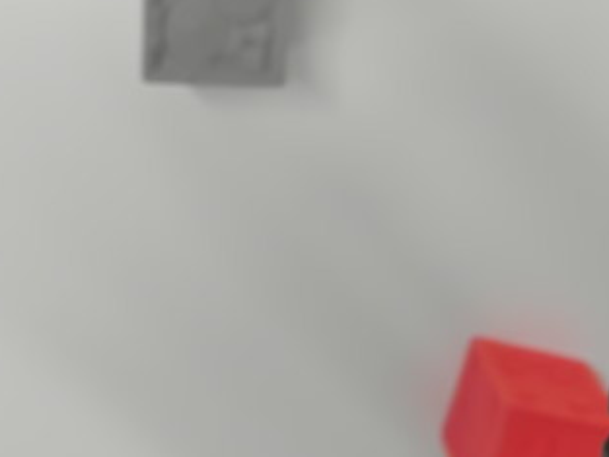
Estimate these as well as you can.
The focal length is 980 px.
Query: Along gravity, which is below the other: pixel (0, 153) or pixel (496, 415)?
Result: Pixel (0, 153).
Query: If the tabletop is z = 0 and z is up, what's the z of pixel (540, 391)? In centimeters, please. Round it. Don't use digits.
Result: Four centimetres.
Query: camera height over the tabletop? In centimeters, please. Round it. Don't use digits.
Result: Forty-one centimetres.
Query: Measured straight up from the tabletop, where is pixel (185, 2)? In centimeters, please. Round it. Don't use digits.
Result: Five centimetres.
